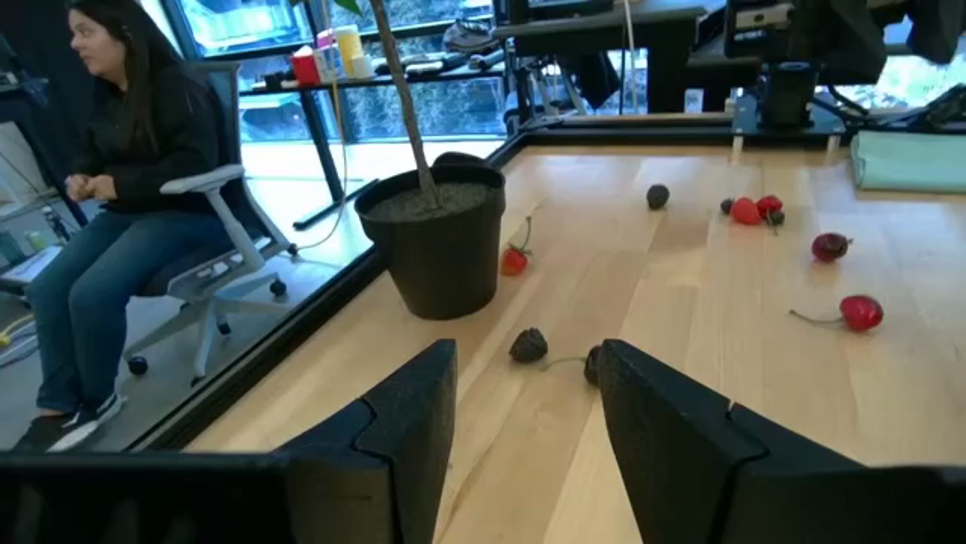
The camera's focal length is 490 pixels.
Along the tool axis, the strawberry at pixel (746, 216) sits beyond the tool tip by 36 centimeters.
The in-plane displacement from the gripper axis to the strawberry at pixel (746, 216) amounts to 23 centimeters to the right and 5 centimeters down.
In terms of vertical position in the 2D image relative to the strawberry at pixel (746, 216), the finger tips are further down.
